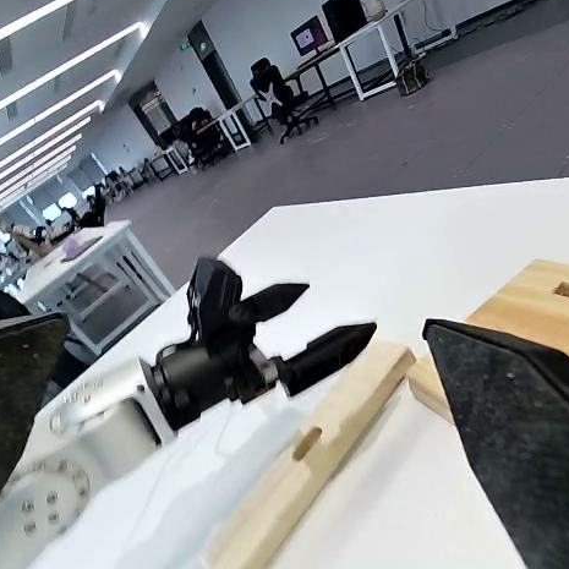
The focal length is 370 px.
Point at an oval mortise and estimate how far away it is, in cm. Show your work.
Pixel: (304, 447)
Opposite edges: (293, 460), (318, 428)
Size in pixels = sqrt((318 - 293)^2 + (460 - 428)^2) = 41 px
Actual size ≈ 3.0 cm
Depth = focal length * actual size / size in pixels = 370 * 3.0 / 41 = 27.1 cm
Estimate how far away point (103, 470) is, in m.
0.23
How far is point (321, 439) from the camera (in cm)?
26.9
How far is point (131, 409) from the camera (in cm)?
23.4
